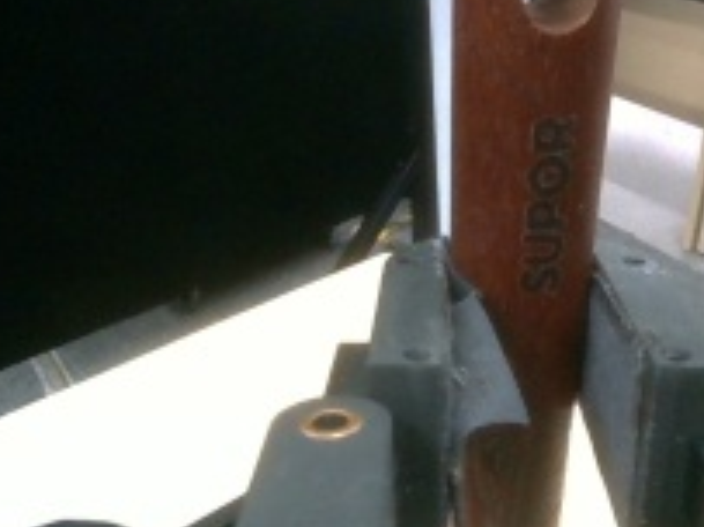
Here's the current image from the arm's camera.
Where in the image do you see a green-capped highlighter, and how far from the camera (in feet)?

no green-capped highlighter visible

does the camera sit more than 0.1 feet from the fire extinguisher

not in view

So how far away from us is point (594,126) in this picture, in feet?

0.3 feet

